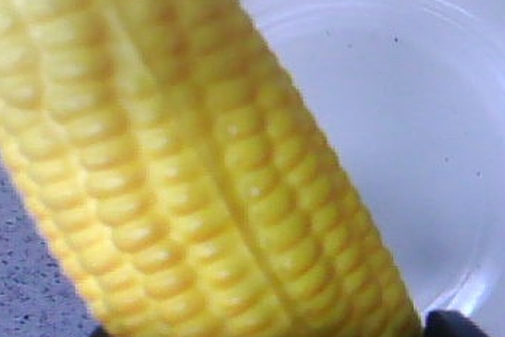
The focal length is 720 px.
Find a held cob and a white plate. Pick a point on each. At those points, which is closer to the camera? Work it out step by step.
Held cob: at (166, 157), depth ≈ 9.1 cm
White plate: at (485, 157), depth ≈ 28.4 cm
Compare the depths: 9.1 < 28.4
Closer: held cob
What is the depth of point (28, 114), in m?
0.09
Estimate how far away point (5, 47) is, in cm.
8.6
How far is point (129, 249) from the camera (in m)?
0.10
